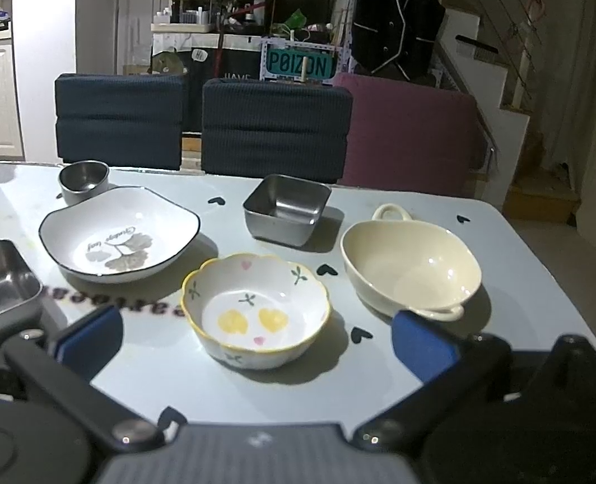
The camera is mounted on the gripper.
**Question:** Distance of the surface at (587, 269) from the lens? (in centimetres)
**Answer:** 198.9

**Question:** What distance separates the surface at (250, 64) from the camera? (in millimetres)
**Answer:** 1945

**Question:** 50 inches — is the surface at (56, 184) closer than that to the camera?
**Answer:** yes

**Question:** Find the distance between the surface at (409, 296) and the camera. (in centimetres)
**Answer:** 48.6

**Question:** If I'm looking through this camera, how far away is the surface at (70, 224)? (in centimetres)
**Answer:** 47.8

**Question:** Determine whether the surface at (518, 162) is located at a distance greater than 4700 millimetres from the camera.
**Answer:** no

